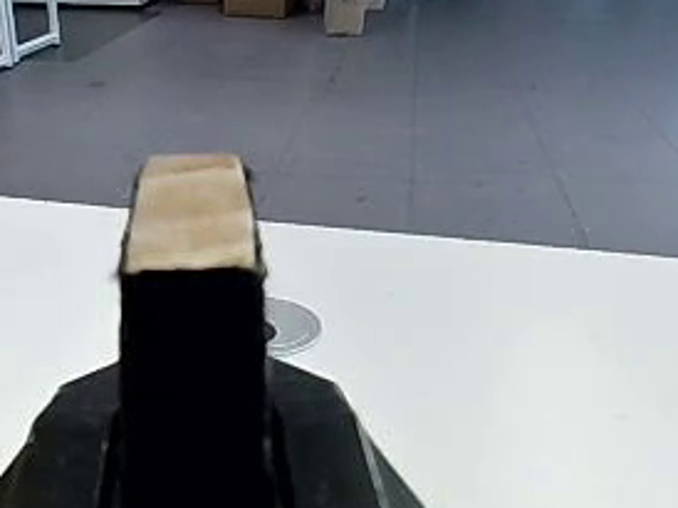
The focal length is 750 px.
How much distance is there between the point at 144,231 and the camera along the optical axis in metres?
0.067

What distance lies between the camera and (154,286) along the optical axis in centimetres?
6.2

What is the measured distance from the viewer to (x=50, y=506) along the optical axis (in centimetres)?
6.0

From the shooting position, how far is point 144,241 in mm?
66

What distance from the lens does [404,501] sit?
67mm

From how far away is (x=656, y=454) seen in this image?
0.329 m

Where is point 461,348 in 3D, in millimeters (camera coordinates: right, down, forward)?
(59, 47, 386)

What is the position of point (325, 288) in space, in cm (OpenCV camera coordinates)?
(-0.8, 2.0, 43.1)

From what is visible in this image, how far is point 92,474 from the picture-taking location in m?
0.064

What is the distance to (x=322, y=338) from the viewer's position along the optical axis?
0.385m

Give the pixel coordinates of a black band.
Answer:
(189,291)
